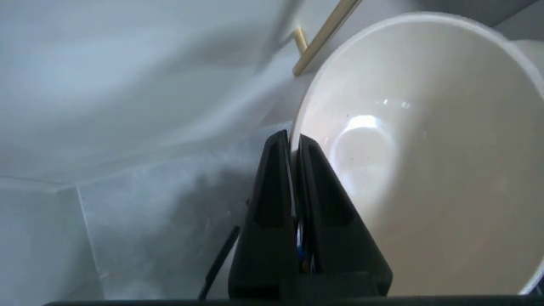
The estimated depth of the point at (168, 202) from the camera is 76.0 cm.
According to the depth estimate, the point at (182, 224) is 76.7 cm from the camera.
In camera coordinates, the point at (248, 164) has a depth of 82.4 cm.
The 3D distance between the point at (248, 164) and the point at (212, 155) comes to 11.0 cm.
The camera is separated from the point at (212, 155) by 79.3 cm.
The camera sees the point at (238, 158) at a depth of 81.5 cm.
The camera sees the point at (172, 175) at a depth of 76.2 cm.
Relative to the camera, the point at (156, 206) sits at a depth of 75.1 cm.
